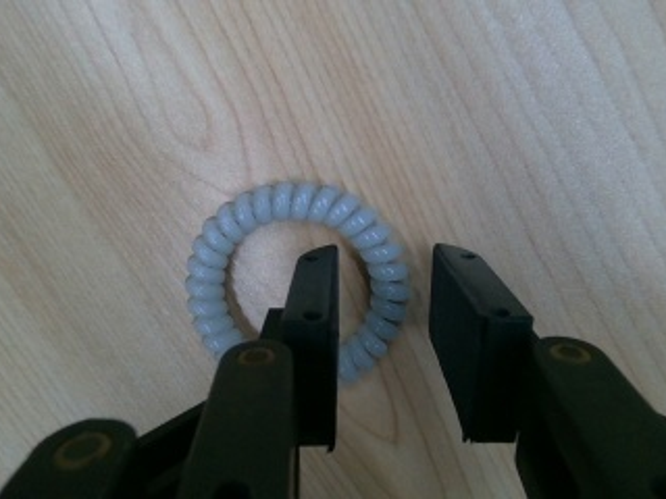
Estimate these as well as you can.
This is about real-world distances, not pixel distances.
* **the point at (402, 473) ↔ the point at (590, 229) distance:** 8.0 cm
* **depth of the point at (282, 296):** 11.4 cm
* **the point at (496, 144) distance to camera:** 10.4 cm
* **camera range to the point at (402, 473):** 12.3 cm
* **depth to the point at (134, 46):** 10.3 cm
* **the point at (440, 136) camera range:** 10.4 cm
* **estimated depth of the point at (125, 240):** 11.2 cm
